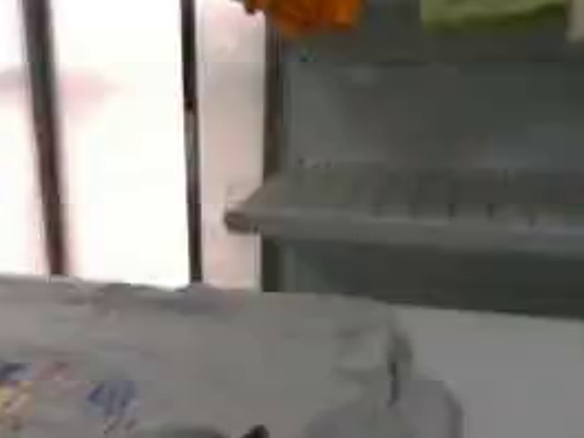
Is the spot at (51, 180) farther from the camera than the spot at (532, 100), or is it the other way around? the spot at (51, 180)
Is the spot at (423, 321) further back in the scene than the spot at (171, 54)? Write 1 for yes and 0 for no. 0
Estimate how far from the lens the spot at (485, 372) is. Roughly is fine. around 0.5 meters
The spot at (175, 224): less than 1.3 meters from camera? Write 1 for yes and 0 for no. 0
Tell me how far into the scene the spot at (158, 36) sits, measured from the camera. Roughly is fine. around 1.8 meters
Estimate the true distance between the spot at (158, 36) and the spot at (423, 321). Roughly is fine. around 1.4 meters
